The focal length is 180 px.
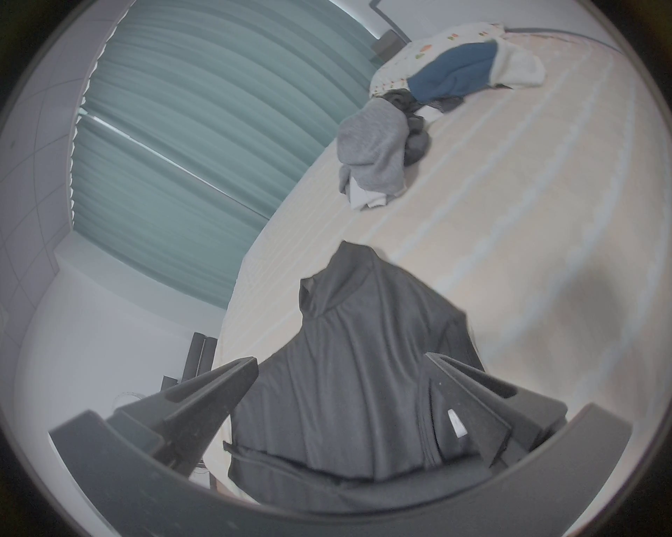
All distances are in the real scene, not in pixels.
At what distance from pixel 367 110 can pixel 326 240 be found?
11.36 inches

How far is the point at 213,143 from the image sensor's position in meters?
1.093

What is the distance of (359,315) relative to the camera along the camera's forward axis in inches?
9.05

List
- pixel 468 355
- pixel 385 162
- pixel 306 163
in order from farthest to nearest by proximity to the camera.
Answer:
pixel 306 163, pixel 385 162, pixel 468 355

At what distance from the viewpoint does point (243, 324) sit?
63.8 centimetres

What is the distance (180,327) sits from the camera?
176.5cm

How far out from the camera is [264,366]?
360 mm

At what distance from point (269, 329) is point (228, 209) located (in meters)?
1.514

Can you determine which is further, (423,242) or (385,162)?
(385,162)

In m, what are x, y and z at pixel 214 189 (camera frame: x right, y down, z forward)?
(-1.083, -0.705, 1.350)

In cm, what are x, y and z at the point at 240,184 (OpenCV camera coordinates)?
(-81.0, -72.0, 136.2)

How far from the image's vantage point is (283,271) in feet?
1.764

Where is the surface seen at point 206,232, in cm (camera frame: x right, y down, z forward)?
(-133.8, -37.8, 161.5)

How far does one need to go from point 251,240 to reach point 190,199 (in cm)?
72.4

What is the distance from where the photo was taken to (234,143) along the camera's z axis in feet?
3.715

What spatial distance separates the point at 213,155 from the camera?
3.794ft

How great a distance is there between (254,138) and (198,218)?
37.66 inches

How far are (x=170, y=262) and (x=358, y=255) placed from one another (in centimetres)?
243.4

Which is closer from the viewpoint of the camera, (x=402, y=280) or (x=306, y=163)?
(x=402, y=280)

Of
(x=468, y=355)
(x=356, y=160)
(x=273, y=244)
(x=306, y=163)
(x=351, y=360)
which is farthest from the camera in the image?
(x=306, y=163)

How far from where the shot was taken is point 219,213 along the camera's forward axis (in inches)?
59.40

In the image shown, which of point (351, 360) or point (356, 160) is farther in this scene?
point (356, 160)

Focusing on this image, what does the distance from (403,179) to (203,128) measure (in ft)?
5.454
